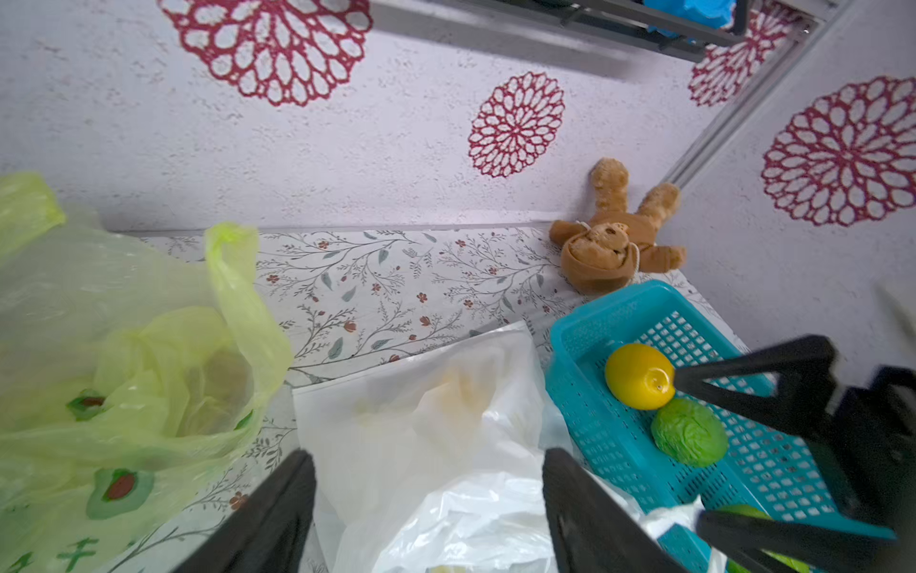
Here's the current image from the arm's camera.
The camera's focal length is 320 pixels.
fingertip advance needed to reach the yellow lemon at (639,376) ... 262 millimeters.
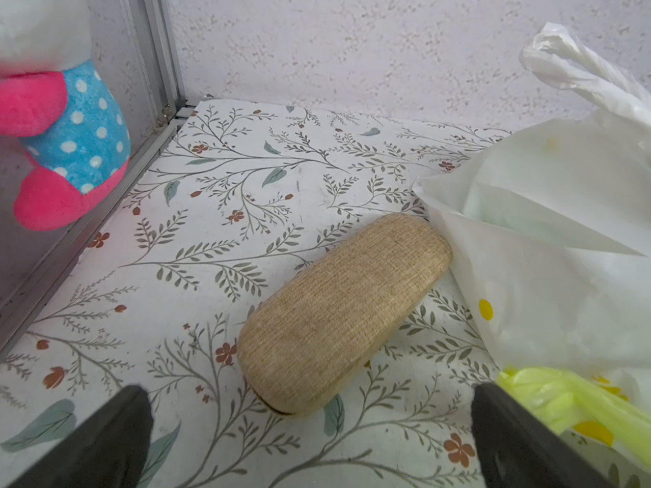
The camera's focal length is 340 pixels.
fingertip advance needed to reach the tan fabric case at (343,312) ... 76 millimeters.
